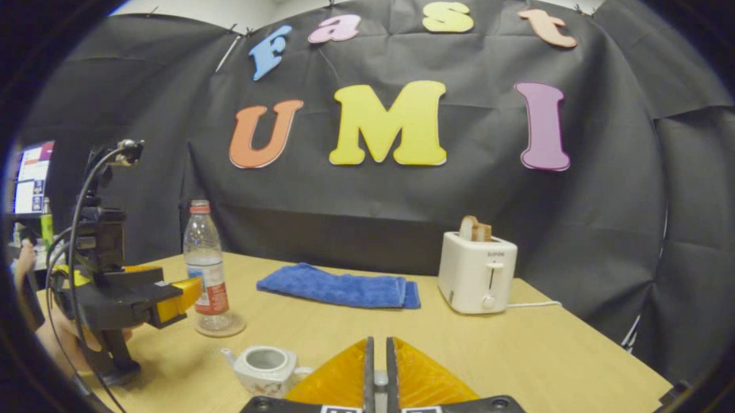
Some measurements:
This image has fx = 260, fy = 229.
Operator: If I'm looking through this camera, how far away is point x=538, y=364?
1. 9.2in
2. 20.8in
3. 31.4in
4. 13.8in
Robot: 1
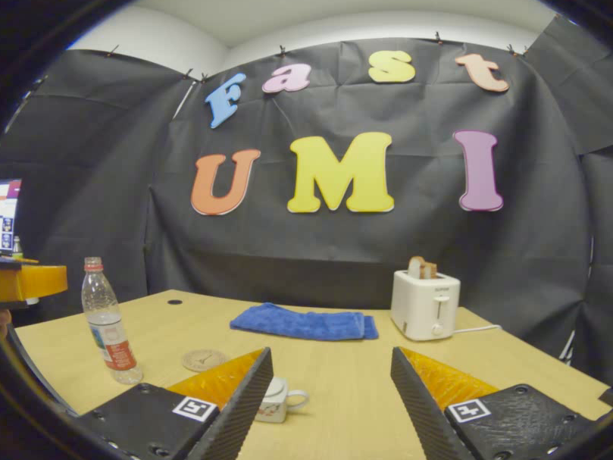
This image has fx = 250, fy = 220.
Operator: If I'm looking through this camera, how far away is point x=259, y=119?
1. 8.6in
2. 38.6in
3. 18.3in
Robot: 2
